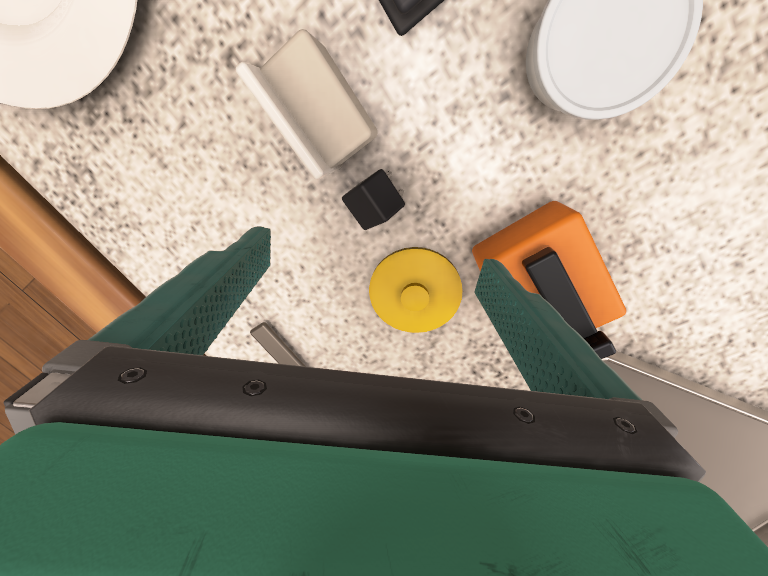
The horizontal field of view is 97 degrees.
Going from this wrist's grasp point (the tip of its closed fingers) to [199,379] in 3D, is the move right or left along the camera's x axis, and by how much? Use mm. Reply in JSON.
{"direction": "left", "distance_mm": 34}

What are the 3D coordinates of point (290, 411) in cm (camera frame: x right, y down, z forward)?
(-1.8, 2.4, 6.6)

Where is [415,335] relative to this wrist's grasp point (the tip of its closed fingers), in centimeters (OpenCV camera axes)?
(3.8, 6.8, 16.1)

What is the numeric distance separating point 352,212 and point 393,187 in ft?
0.142

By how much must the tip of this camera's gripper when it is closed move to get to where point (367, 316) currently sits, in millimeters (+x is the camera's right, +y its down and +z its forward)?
(-14, 47, 157)

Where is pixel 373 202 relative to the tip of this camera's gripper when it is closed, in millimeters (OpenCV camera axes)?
(-4, -51, 58)

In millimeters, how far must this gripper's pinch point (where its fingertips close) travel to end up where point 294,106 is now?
131

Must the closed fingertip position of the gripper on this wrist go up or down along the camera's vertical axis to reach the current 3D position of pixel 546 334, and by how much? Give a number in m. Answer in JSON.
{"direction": "down", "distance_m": 0.034}

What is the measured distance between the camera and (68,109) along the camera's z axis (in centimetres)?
30.3

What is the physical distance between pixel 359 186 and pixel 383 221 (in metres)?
0.033

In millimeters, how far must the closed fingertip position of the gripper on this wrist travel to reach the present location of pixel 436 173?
132

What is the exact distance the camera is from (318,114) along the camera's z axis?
240 mm

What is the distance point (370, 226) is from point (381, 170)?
4.7cm

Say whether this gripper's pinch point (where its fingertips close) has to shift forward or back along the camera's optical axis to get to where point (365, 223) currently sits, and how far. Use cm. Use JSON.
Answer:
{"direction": "forward", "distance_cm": 8.4}

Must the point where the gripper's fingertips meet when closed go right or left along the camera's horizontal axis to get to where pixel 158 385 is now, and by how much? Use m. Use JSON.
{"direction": "left", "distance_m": 0.041}

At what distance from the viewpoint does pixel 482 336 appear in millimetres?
361

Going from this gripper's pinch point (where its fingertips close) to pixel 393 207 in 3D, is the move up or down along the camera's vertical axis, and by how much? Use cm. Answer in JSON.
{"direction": "up", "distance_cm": 4.9}

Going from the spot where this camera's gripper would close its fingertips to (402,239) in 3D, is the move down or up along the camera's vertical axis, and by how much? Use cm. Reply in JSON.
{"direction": "up", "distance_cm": 3.1}

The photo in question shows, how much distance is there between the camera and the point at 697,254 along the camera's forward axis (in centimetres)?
30.4

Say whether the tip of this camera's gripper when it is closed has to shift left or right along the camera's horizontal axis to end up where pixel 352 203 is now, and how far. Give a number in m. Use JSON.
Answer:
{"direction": "left", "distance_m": 0.023}
